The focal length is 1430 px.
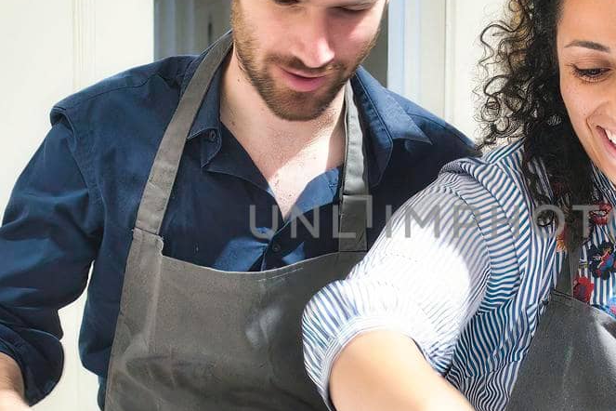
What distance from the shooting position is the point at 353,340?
1.37 m

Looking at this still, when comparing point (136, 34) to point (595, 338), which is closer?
point (595, 338)

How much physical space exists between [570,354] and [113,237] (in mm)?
573

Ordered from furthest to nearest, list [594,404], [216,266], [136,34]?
[136,34]
[216,266]
[594,404]

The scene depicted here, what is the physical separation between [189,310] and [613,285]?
0.48 metres

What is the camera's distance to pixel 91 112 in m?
1.74

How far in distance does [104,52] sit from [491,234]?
1435mm

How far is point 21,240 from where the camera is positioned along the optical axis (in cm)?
173

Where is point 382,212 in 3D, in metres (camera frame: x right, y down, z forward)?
(0.09, 0.01, 1.71)

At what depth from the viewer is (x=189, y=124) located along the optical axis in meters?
1.70

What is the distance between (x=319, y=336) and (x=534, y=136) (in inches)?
14.2

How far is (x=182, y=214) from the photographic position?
170 centimetres

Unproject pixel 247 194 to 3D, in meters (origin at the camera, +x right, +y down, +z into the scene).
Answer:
(-0.07, -0.01, 1.71)

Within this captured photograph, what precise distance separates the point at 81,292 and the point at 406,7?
142 centimetres

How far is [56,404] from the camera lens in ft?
9.33

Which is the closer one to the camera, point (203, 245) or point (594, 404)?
point (594, 404)

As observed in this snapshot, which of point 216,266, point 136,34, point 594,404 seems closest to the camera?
point 594,404

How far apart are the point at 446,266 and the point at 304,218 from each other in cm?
29

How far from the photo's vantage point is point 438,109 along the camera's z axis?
9.52 ft

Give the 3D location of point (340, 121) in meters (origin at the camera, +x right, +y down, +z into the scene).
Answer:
(0.04, -0.10, 1.76)

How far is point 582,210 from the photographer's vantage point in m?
1.53

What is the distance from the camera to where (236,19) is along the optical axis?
169cm
